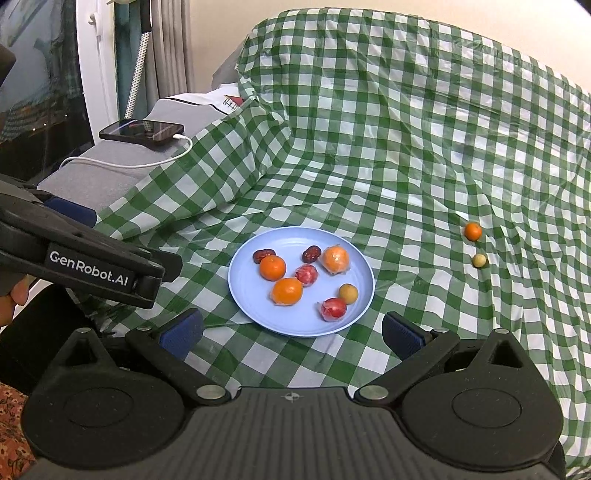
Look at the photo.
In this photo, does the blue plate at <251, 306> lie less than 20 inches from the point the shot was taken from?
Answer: yes
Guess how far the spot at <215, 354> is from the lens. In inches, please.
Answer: about 11.5 inches
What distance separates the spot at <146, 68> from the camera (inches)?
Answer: about 27.3 inches
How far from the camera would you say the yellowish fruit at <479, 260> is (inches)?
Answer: about 16.2 inches
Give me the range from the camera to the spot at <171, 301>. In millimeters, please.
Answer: about 340 millimeters
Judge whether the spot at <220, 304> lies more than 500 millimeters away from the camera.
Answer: no
